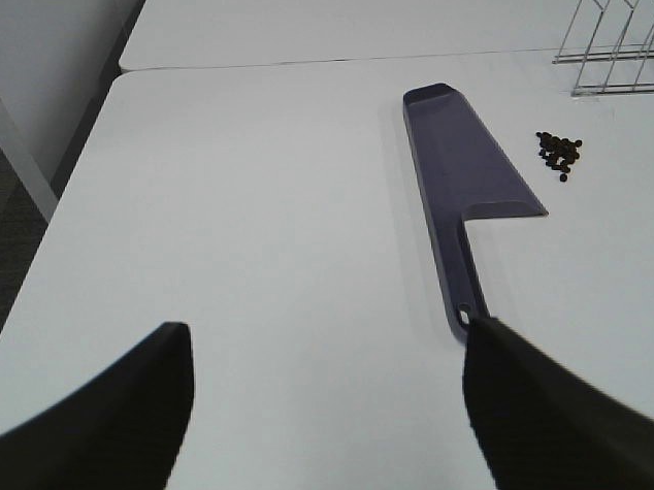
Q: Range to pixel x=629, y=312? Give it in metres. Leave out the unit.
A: 0.410
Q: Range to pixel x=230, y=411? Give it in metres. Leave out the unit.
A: 0.371
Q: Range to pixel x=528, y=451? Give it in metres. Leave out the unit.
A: 0.091
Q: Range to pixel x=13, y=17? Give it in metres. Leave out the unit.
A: 0.577
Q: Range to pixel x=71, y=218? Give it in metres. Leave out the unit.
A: 0.500
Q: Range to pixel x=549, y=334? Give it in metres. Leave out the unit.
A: 0.399
